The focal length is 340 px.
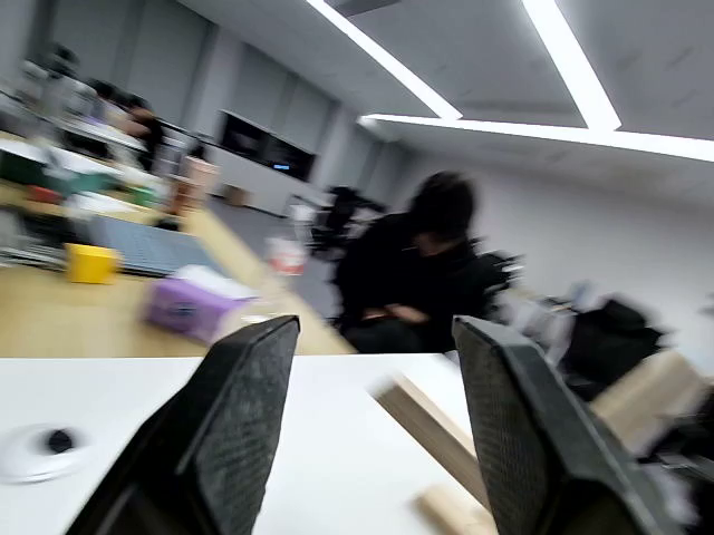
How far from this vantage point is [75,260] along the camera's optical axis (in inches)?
19.66

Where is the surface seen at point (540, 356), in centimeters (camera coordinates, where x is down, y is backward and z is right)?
(1.3, -6.7, 3.4)

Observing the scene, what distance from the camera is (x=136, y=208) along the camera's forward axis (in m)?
0.91

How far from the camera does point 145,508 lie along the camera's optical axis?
48 mm

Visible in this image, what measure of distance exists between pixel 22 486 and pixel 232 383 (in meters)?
0.28

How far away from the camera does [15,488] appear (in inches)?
8.38

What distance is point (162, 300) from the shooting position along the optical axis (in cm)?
48.8

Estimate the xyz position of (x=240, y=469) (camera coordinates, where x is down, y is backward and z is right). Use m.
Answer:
(0.033, -0.063, -0.024)

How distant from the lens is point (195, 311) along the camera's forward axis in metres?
0.49

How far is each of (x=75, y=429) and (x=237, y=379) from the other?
308 millimetres

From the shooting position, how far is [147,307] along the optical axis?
0.49 m

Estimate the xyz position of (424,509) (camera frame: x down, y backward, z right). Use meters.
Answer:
(0.208, -0.325, 0.054)

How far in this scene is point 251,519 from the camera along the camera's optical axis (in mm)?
67

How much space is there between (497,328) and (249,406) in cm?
5.8

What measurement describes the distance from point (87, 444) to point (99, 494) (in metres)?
0.29

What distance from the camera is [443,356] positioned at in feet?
2.46

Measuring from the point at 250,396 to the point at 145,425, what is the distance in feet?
0.06
